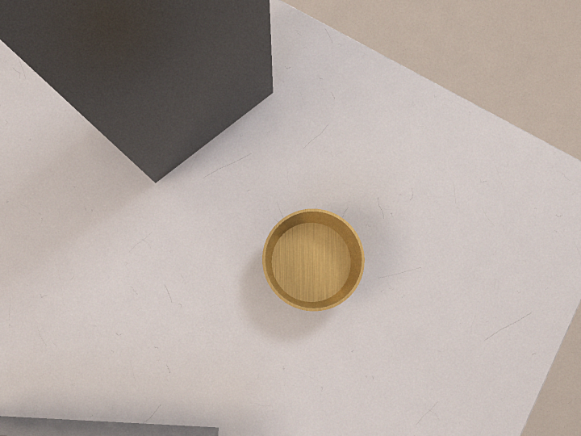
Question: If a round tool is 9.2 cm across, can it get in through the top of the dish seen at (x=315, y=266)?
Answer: no

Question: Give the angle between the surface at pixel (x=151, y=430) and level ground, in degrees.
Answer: about 90°

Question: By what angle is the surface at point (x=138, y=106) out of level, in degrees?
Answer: about 90°

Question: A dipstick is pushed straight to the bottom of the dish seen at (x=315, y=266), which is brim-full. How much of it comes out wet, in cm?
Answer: about 2.0 cm

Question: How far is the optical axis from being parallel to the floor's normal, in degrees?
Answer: about 10°

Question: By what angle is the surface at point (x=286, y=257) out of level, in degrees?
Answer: about 0°

